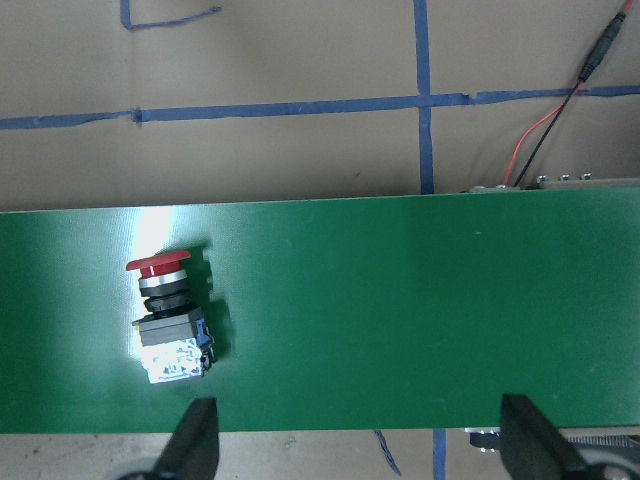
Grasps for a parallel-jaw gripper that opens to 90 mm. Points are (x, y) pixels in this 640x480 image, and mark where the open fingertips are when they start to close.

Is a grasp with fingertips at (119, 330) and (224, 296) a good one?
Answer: Yes

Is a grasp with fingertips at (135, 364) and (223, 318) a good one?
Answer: Yes

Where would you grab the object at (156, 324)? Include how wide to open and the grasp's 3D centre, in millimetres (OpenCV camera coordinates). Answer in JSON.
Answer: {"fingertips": [[129, 328], [216, 303]], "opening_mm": 61, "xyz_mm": [-97, 49, 303]}

